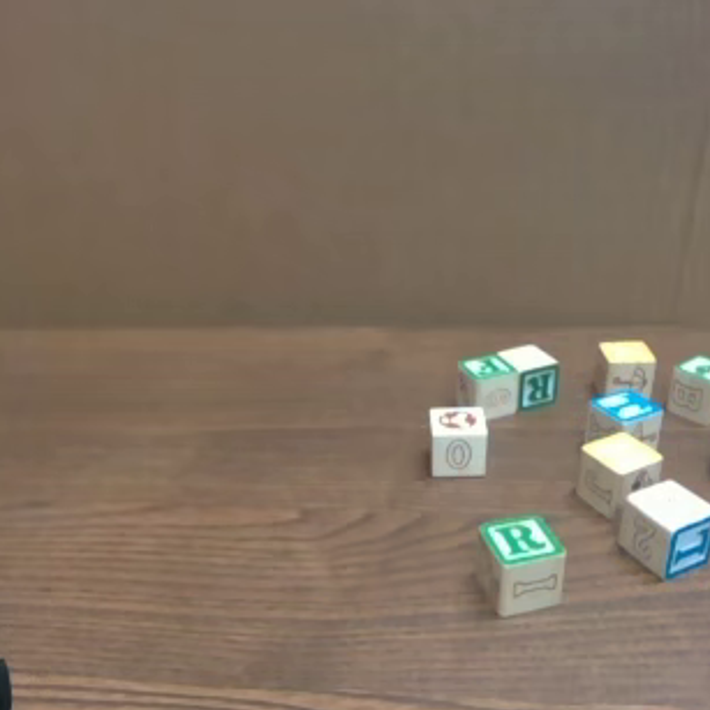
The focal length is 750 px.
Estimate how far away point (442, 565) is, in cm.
36.5
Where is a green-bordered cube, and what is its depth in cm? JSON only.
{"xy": [523, 558], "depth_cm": 31.8}
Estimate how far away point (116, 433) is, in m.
0.496
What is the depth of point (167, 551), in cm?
38.6
